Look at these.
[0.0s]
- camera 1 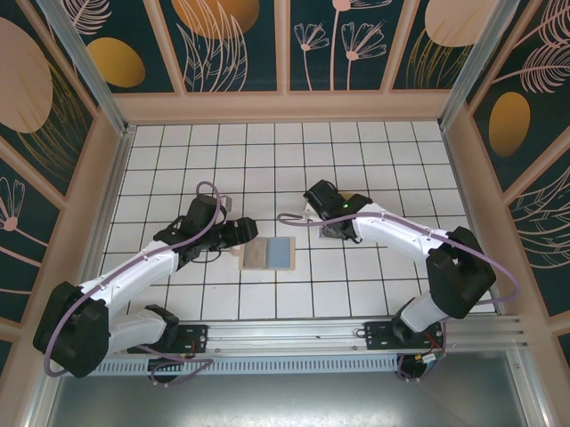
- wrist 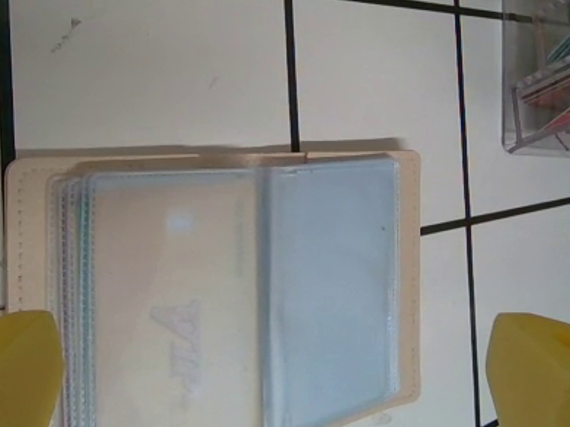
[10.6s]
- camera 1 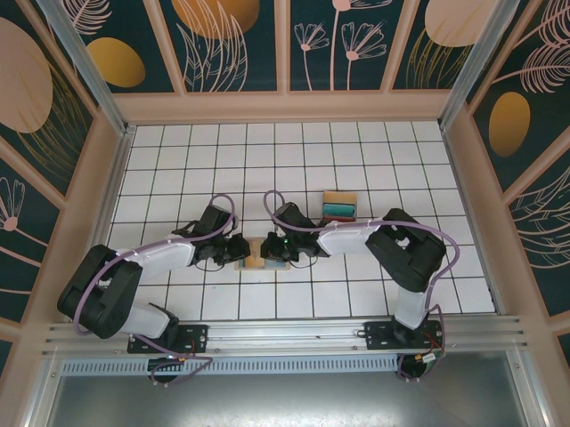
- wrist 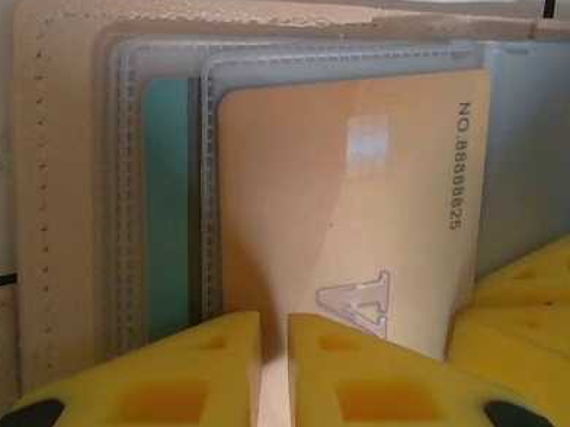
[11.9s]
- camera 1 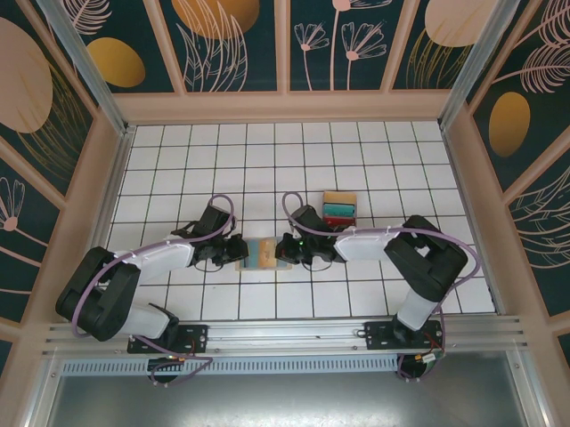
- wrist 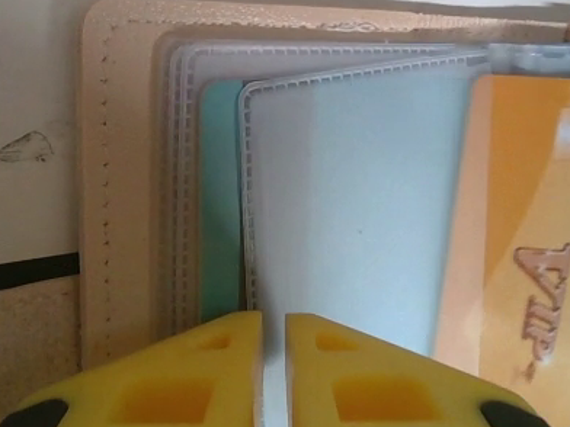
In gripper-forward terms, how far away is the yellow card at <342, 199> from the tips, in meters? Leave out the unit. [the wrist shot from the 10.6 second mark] 0.014
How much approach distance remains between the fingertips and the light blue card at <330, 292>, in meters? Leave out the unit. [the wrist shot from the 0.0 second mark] 0.093
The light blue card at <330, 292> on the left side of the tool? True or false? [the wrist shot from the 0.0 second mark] False.
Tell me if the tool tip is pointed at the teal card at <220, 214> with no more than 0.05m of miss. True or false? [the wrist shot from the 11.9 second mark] True.
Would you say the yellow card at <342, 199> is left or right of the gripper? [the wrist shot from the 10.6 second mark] right
